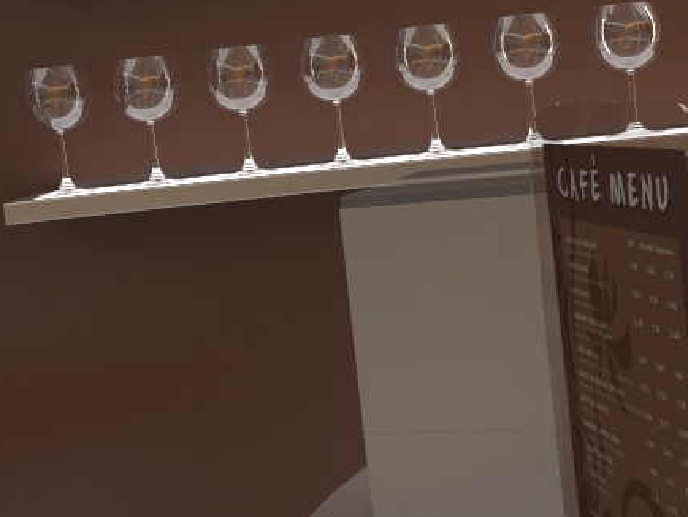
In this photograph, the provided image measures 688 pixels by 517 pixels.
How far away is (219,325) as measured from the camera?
8.55 feet

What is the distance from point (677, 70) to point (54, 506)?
54.6 inches

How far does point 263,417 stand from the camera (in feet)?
8.60

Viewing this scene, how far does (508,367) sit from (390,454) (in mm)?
141

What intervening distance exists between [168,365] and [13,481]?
1.18 ft

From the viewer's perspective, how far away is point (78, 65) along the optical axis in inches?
95.5

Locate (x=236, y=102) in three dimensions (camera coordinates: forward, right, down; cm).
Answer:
(239, -18, -27)

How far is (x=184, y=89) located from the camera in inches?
101

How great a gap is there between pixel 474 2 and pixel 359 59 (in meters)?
0.27

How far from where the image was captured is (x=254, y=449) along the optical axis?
2631mm

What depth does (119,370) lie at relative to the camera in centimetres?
262

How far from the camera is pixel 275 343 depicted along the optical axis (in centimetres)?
260

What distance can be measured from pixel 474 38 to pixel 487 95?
0.10m

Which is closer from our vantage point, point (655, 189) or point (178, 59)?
point (655, 189)

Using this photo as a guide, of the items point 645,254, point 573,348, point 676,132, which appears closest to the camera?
point 676,132

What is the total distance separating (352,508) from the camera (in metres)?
1.49

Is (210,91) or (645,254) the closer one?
(645,254)

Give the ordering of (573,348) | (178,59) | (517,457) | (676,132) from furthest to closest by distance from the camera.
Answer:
(178,59)
(517,457)
(573,348)
(676,132)

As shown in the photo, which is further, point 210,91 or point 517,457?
point 210,91

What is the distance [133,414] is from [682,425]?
2.01 meters

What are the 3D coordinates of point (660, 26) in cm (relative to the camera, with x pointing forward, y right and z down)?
(229, 52, -38)

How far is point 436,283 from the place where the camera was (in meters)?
1.27

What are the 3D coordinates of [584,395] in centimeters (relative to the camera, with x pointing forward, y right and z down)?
(85, 15, 8)
